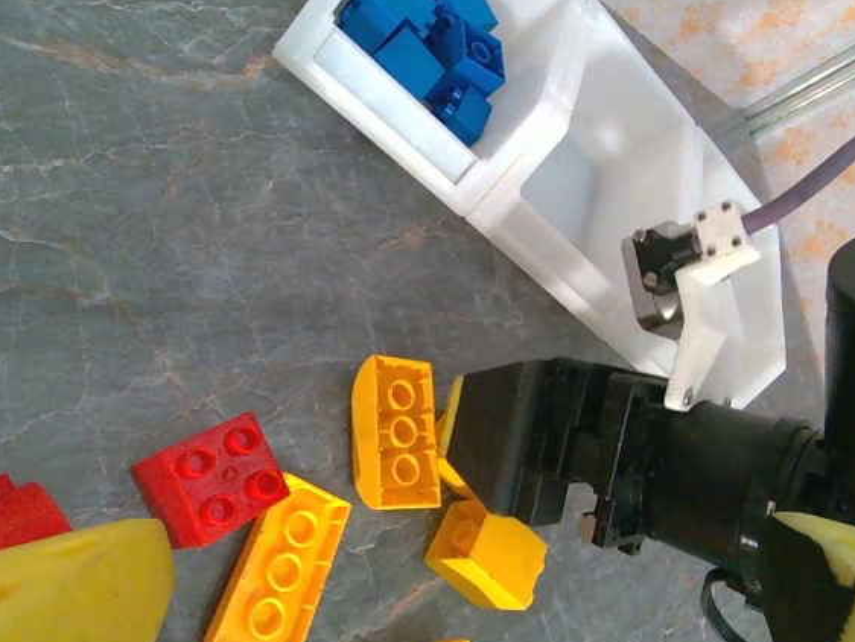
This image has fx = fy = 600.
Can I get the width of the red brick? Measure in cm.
4.4 centimetres
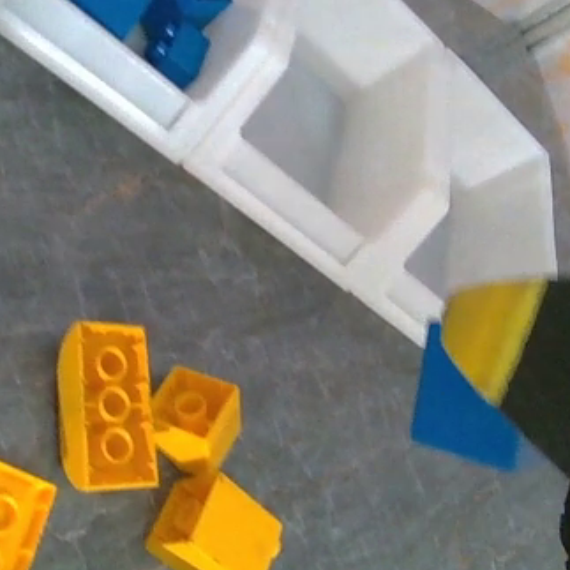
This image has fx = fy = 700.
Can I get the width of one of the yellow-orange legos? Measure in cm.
3.6 centimetres
